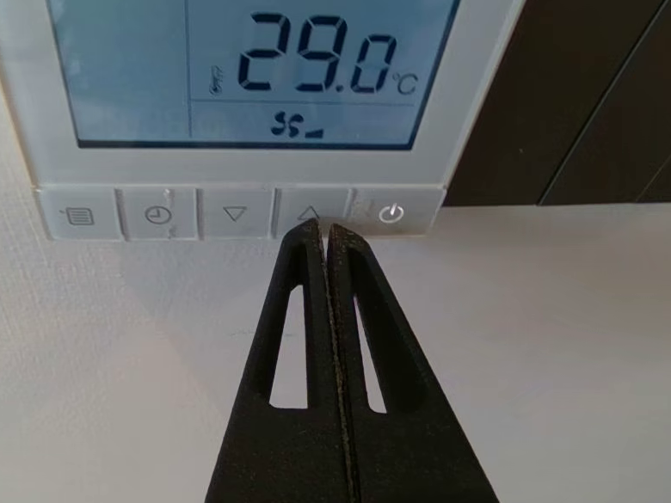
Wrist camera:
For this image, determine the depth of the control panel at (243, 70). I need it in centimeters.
8.8
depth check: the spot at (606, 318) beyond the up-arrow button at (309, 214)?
yes
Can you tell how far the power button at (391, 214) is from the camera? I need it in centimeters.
11.8
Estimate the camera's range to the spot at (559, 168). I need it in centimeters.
13.1
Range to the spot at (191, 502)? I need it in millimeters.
259
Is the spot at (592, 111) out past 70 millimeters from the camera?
yes
